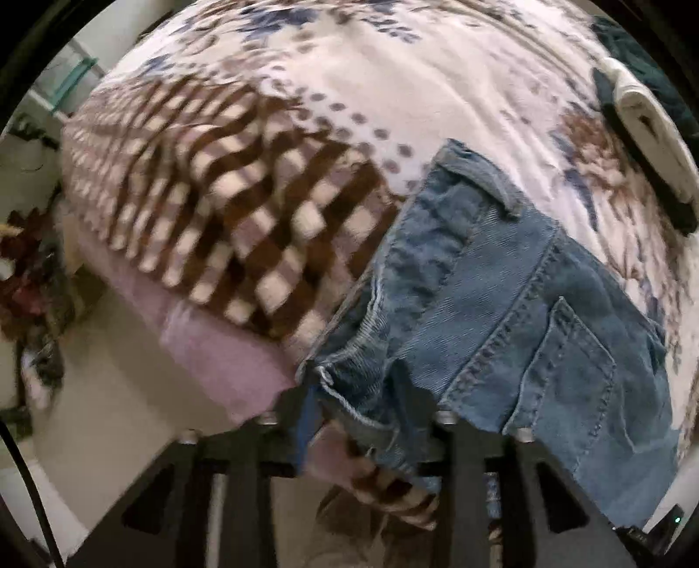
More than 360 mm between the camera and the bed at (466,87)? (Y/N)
N

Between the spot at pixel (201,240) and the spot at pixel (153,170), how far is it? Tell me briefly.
~84 mm

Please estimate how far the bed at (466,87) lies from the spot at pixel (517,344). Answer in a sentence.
They're about 223 mm apart.

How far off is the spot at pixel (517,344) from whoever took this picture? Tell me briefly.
Close to 127 mm.

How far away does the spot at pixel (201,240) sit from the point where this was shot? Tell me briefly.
Estimated at 137 mm.

